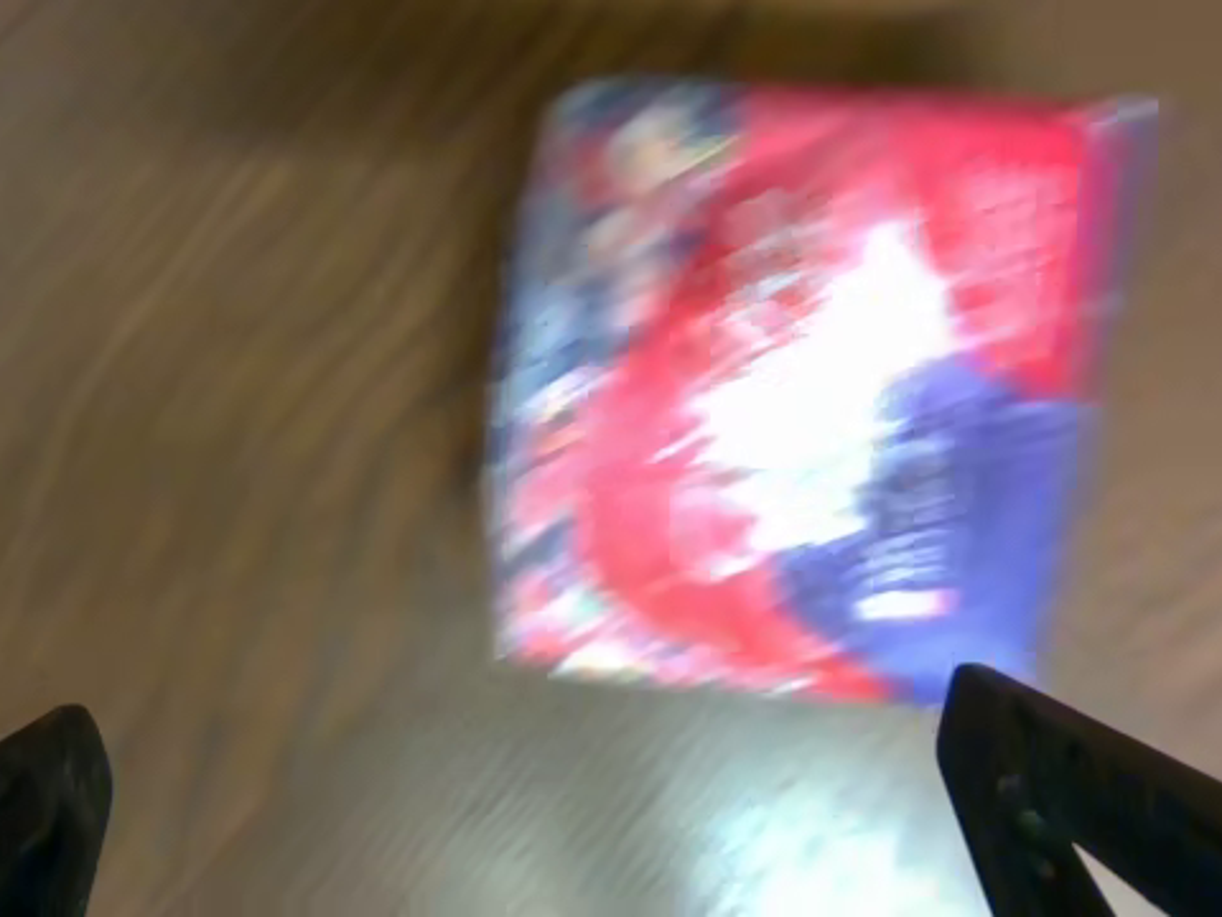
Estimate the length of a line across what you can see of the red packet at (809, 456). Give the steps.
Physical size ~ 13.0 cm
Edge pixels: (794, 695), (833, 90)
Size in the image = sqrt((833 - 794)**2 + (695 - 90)**2) = 606 px
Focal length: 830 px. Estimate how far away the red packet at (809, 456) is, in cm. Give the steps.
Depth = focal length * physical size / size in the image = 830 * 13.0 / 606 = 17.8 cm
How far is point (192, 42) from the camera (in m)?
0.232
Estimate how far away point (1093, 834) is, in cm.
7.2
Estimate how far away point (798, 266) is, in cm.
16.8
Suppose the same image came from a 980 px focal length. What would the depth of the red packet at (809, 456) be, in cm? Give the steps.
Depth = focal length * physical size / size in the image = 980 * 13.0 / 606 = 21.0 cm
